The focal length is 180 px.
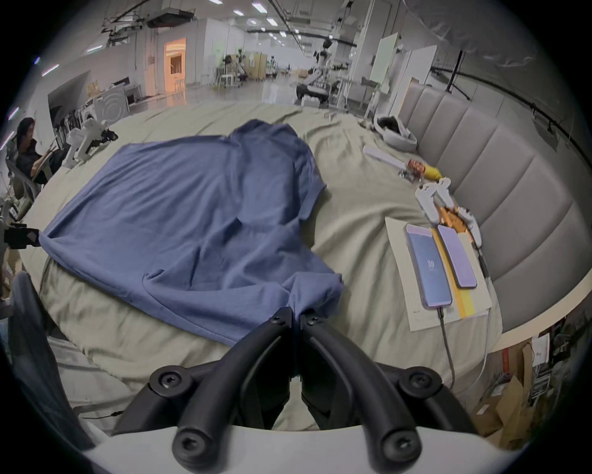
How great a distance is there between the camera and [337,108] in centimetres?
293.3

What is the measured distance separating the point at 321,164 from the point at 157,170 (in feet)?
1.266

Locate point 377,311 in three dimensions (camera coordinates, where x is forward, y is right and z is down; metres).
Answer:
(0.204, 0.109, 0.098)

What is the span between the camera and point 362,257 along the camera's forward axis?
250mm

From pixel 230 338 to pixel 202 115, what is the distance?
0.786 metres

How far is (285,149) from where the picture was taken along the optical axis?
36.5 cm

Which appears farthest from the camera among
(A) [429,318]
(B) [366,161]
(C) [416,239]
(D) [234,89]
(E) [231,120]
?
(D) [234,89]

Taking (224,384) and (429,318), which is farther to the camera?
(429,318)

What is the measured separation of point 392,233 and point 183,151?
51.4 cm

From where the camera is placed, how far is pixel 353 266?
0.781ft

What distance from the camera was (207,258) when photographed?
204 millimetres

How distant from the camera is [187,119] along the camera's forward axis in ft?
1.697

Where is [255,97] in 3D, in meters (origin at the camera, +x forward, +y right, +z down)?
(2.971, -0.890, -3.052)

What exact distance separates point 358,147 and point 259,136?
1.049 ft

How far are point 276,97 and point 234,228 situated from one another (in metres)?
4.199

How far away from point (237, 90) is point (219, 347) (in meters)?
5.372

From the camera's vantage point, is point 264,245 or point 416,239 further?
point 416,239

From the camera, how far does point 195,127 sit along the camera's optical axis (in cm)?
45.7

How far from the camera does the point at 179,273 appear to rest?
18.1cm

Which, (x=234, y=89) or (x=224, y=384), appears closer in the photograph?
(x=224, y=384)

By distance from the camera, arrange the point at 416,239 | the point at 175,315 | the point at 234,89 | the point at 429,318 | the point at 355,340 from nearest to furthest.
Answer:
the point at 175,315, the point at 355,340, the point at 429,318, the point at 416,239, the point at 234,89

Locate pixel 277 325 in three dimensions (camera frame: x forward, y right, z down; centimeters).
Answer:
(8.3, -0.9, 4.5)

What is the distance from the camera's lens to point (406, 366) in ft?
0.527
